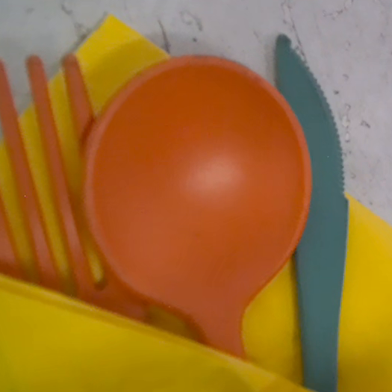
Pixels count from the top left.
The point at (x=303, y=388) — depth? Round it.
The camera is 10 centimetres from the point at (x=303, y=388).

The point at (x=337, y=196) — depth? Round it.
The camera is 11 centimetres from the point at (x=337, y=196).

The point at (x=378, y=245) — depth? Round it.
The camera is 11 centimetres from the point at (x=378, y=245).

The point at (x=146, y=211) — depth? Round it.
The camera is 10 centimetres from the point at (x=146, y=211).

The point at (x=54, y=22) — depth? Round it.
The camera is 11 centimetres from the point at (x=54, y=22).

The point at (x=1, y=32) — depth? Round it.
The camera is 11 centimetres from the point at (x=1, y=32).

